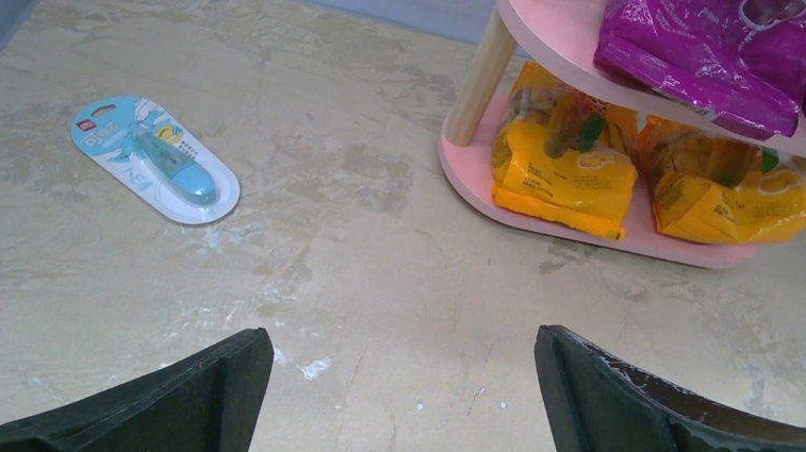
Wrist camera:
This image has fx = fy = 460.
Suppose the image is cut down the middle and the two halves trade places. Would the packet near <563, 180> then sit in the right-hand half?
No

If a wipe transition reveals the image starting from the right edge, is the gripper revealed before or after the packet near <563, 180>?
After

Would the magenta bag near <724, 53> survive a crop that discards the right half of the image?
No

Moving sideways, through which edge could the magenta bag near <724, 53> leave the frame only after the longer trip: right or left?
Left

